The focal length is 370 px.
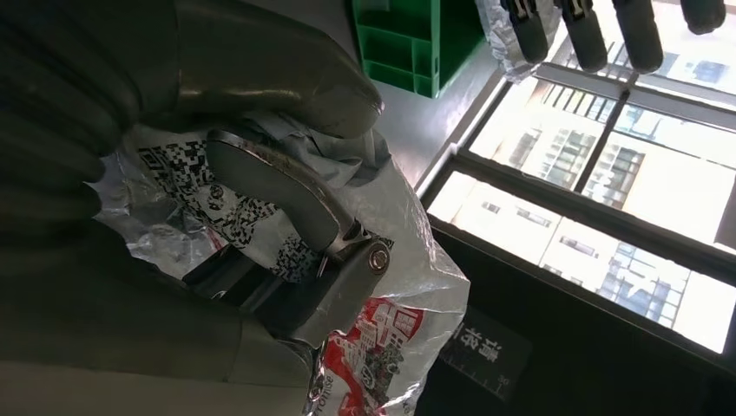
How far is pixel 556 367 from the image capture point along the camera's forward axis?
258 millimetres

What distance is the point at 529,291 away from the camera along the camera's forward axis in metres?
0.285

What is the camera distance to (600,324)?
0.264 metres

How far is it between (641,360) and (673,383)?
0.065 feet

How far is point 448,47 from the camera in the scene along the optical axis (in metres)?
0.503

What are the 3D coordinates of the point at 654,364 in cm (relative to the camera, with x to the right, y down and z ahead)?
(19.1, 10.1, 24.6)

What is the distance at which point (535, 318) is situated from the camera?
276 millimetres

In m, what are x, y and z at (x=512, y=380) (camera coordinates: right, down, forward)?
(0.101, 0.117, 0.260)

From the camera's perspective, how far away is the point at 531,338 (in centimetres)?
27.0

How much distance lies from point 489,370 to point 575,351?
61 mm

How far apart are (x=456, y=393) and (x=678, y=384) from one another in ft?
0.461

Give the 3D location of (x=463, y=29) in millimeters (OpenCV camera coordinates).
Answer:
(135, -258, 523)

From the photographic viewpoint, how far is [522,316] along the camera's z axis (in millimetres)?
278

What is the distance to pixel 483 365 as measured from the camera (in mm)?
269

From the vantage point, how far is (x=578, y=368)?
25.5 cm
